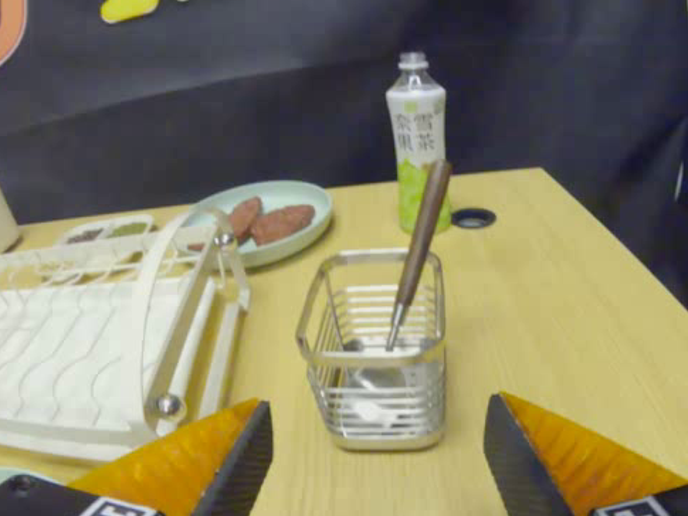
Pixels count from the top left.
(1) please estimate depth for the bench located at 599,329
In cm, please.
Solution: 31.4 cm.
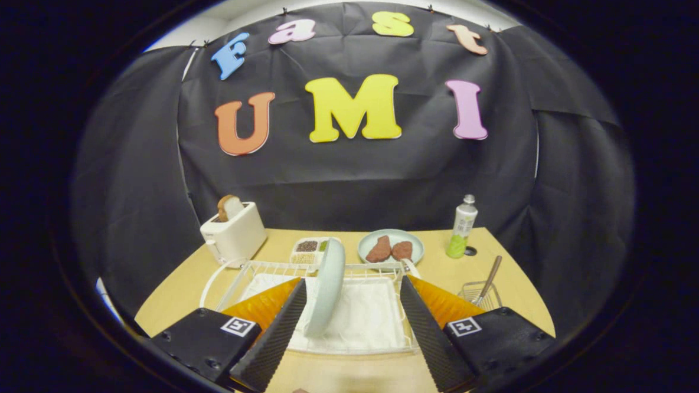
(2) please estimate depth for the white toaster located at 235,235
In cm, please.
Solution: 46.0 cm.
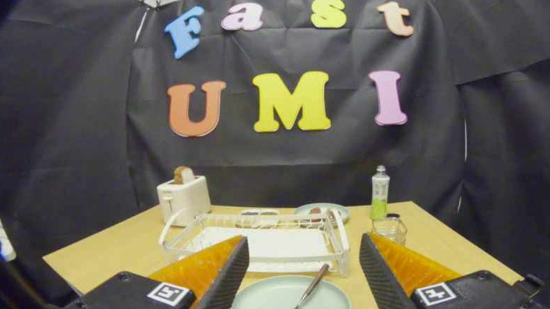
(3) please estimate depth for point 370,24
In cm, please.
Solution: 91.5 cm.
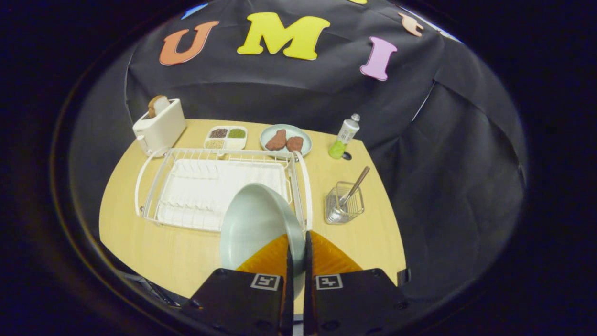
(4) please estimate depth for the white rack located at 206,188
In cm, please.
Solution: 38.6 cm.
